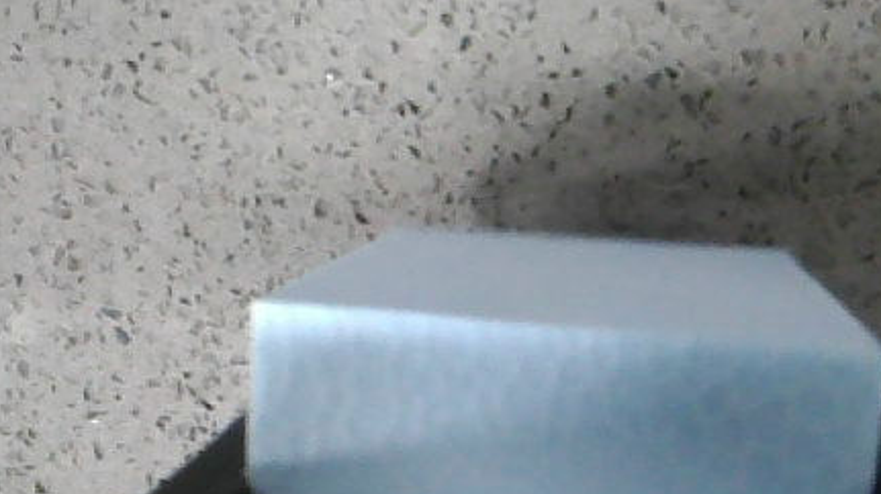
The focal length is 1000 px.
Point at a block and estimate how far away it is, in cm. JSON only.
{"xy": [563, 433], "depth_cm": 8.8}
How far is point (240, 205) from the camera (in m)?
0.179
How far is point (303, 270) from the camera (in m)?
0.178
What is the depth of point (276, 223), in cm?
17.8
